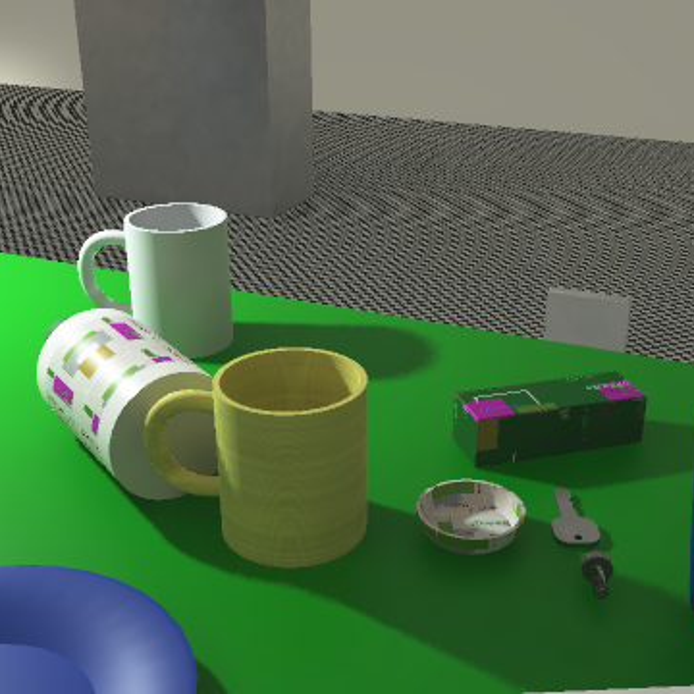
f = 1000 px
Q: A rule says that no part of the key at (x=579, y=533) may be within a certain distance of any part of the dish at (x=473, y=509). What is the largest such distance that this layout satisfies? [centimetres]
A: Around 1.6 centimetres
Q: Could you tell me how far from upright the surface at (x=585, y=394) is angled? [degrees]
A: Around 89 deg
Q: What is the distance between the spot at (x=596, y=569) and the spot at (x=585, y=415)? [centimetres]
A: Around 12.3 centimetres
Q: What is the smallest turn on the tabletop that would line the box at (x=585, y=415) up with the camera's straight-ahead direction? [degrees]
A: Around 74 deg
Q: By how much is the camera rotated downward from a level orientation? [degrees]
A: Around 24 deg
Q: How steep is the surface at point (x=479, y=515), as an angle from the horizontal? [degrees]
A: Around 1 deg
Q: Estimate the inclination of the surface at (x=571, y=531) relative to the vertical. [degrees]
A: Around 89 deg
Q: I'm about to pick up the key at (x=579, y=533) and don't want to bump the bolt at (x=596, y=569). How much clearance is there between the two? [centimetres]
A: Around 2.1 centimetres
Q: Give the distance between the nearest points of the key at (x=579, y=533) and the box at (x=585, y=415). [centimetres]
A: Around 3.5 centimetres
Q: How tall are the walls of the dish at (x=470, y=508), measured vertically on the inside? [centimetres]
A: Around 1.1 centimetres
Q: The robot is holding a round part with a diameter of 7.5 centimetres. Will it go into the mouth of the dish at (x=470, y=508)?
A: No
